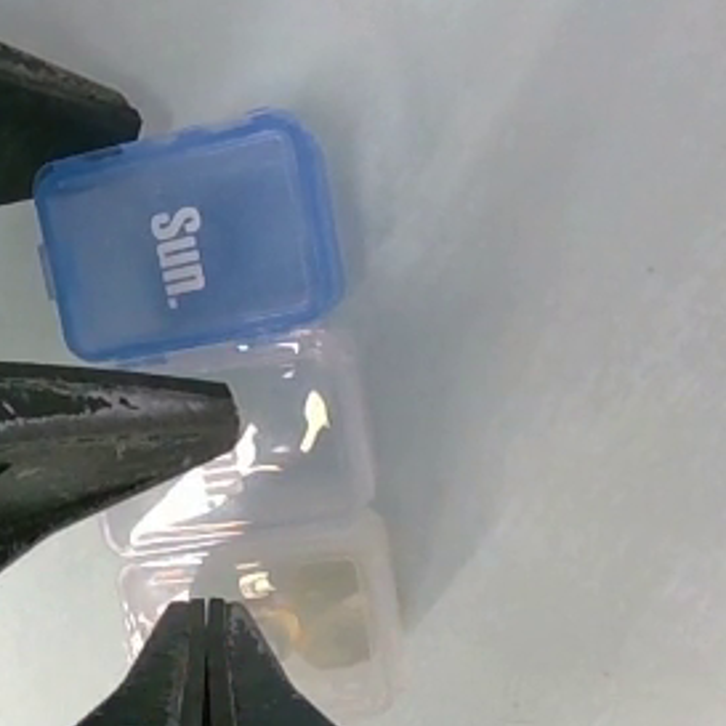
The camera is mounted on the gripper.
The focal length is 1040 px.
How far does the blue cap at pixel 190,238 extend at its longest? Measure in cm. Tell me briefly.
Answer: Somewhere around 4.1 centimetres.
